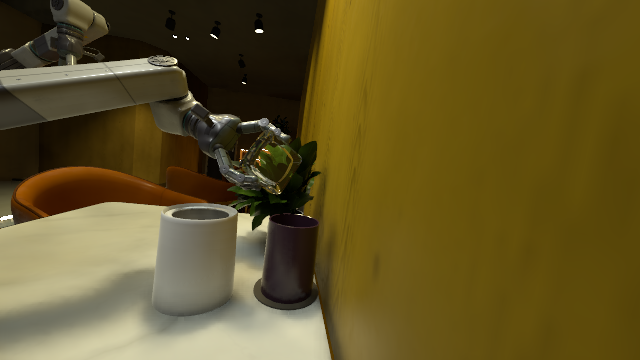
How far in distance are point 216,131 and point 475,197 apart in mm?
421

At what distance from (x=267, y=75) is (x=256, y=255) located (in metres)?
5.567

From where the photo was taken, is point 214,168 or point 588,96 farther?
point 214,168

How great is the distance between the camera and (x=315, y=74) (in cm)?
158.3

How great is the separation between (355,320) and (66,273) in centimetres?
54.4

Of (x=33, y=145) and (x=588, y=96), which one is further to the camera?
(x=33, y=145)

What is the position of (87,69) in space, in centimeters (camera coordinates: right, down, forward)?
(-35.1, -16.7, 35.3)

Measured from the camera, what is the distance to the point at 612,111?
75mm

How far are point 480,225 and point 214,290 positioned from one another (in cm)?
40.6

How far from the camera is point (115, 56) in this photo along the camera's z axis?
4320 millimetres

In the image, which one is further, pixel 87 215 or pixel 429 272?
pixel 87 215

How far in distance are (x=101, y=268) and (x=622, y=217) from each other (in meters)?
0.686

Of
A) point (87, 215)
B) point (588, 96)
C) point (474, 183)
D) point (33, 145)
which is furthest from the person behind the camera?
point (33, 145)

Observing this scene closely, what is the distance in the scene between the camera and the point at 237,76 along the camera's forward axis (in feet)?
18.938

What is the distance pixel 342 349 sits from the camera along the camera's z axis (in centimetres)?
32.5

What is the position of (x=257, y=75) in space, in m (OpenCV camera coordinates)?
(-1.470, -2.458, 5.508)

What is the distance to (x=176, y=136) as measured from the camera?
5.471 metres

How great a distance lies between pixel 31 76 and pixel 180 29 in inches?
176.91

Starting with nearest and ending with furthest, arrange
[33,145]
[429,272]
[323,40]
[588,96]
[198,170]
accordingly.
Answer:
[588,96] < [429,272] < [323,40] < [33,145] < [198,170]

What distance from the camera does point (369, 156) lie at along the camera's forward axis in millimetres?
304

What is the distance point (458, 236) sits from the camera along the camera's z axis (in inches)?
5.31

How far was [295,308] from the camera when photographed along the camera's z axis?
0.417 m

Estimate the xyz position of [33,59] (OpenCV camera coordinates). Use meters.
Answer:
(-1.029, -0.433, 0.841)
